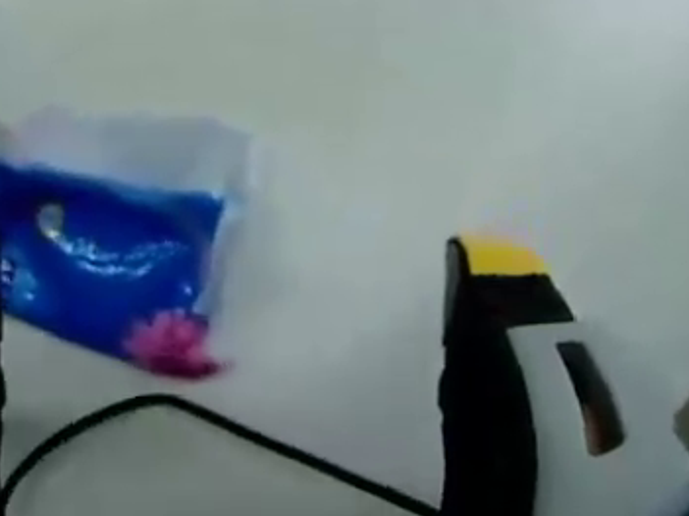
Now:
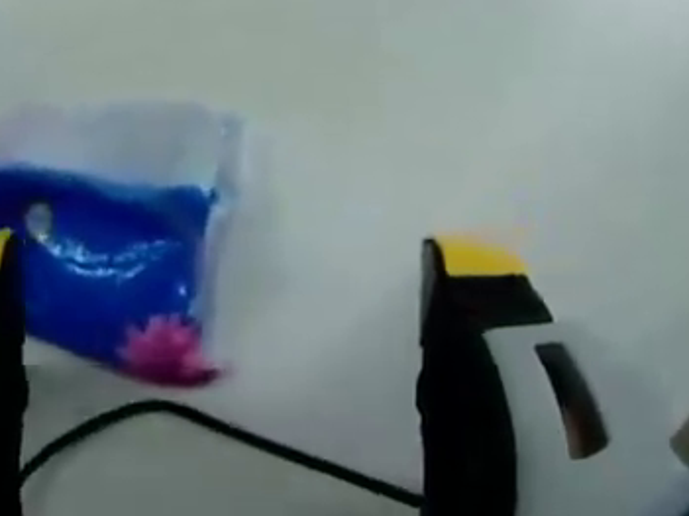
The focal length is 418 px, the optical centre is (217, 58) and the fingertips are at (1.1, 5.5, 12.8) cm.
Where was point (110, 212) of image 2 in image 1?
[124, 214]
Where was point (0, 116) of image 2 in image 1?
[22, 118]
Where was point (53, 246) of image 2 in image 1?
[66, 243]
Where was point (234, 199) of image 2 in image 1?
[242, 205]
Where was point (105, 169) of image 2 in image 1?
[118, 173]
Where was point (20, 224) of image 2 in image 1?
[30, 222]
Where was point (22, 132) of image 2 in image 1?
[38, 134]
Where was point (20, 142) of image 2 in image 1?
[36, 143]
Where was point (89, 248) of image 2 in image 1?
[100, 247]
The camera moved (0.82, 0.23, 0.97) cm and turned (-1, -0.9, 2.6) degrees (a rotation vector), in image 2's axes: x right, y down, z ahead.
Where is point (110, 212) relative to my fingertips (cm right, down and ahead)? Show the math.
Match in image 1: (124, 214)
Lens distortion: small
Without the rotation = (124, 214) rotated by (1, 0.9, -2.6) degrees = (138, 209)
Disparity in x = 138 − 110 = 28 px
Pixels from centre = 138 − 217 = -79 px
Depth = (focal length × move right − pixels from centre × move ahead) / disparity = (418 × 0.82 − (-79) × 0.97) / 28 = (342.76 − (-76.63)) / 28 = 419.39 / 28 = 15.0 cm
Right of the camera ≈ -4.1 cm
Down from the camera ≈ 6.0 cm
From the fingertips = (right, down, depth) − fingertips = (-4.1, 6.0, 15.0) − (1.1, 5.5, 12.8) = (-5.2, 0.5, 2.2) cm
Between the fingers? no
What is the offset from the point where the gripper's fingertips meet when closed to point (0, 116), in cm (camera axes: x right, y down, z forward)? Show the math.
Match in image 1: (22, 118)
Lens distortion: too large to triangulate
Estimated depth ≈ 23.8 cm
Right of the camera ≈ -13.8 cm
Down from the camera ≈ 3.7 cm
From the fingertips = (right, down, depth) − fingertips = (-13.8, 3.7, 23.8) − (1.1, 5.5, 12.8) = (-14.9, -1.8, 11.0) cm
Between the fingers? no
